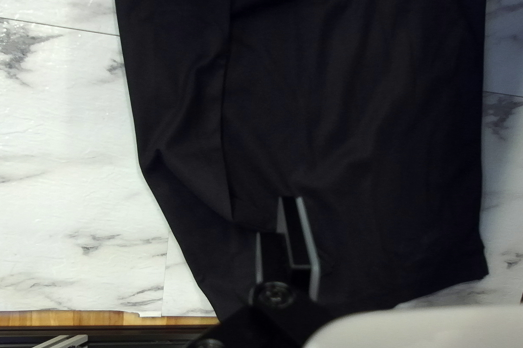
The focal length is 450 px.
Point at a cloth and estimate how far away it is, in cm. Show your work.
Pixel: (361, 128)
Edge pixels: (137, 146), (480, 146)
Apparent span = 480 - 137 = 343 px
Real span ≈ 37.7 cm
Depth = focal length × real span / apparent span = 450 × 37.7 / 343 = 49.5 cm
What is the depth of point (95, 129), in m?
0.421
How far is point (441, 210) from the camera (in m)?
0.517
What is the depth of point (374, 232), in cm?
50.8
